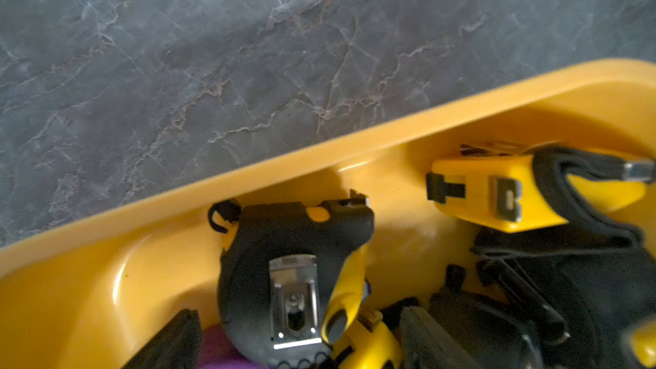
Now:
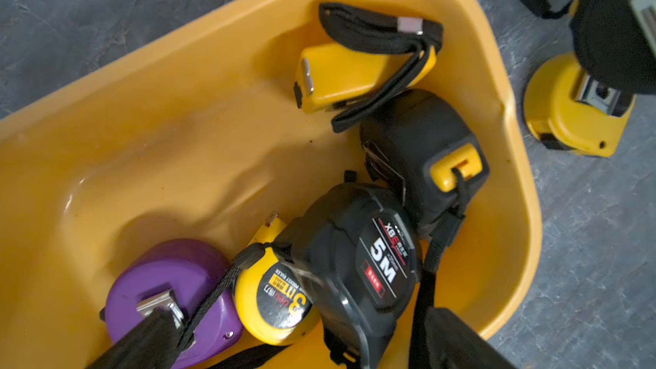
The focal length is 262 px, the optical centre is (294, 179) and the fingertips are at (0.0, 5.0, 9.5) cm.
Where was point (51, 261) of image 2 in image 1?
[94, 327]
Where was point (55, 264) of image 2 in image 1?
[99, 330]
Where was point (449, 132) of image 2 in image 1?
[653, 289]
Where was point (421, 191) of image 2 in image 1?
[604, 352]
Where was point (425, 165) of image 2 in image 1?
[625, 329]
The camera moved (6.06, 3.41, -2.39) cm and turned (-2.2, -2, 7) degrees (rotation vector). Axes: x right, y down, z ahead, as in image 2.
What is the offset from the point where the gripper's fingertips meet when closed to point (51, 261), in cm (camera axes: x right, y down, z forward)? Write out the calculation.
Match in image 1: (94, 327)
Lens distortion: small
Corrected for the turn = (94, 327) rotated by (2.2, 2, -7) degrees = (130, 332)
Shift in x = 130 - 51 = 79 px
Pixels from centre = 130 - 294 = -164 px
Depth = (focal length * move right - pixels from centre * move ahead) / shift = (262 * 6.06 - (-164) * (-2.39)) / 79 = (1587.72 - 391.96) / 79 = 1195.76 / 79 = 15.1 cm
Right of the camera ~ -14.0 cm
Down from the camera ~ 4.5 cm
From the fingertips = (right, down, depth) - fingertips = (-14.0, 4.5, 15.1) - (0.0, 5.0, 9.5) = (-14.0, -0.5, 5.6) cm
Between the fingers? no
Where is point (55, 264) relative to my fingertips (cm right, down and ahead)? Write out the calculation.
Match in image 1: (99, 330)
Lens distortion: small
Corrected for the turn = (99, 330) rotated by (2.2, 2, -7) degrees = (135, 334)
Shift in x = 135 - 55 = 80 px
Pixels from centre = 135 - 294 = -159 px
Depth = (focal length * move right - pixels from centre * move ahead) / shift = (262 * 6.06 - (-159) * (-2.39)) / 80 = (1587.72 - 380.01) / 80 = 1207.71 / 80 = 15.1 cm
Right of the camera ~ -13.8 cm
Down from the camera ~ 4.6 cm
From the fingertips = (right, down, depth) - fingertips = (-13.8, 4.6, 15.1) - (0.0, 5.0, 9.5) = (-13.8, -0.4, 5.6) cm
Between the fingers? no
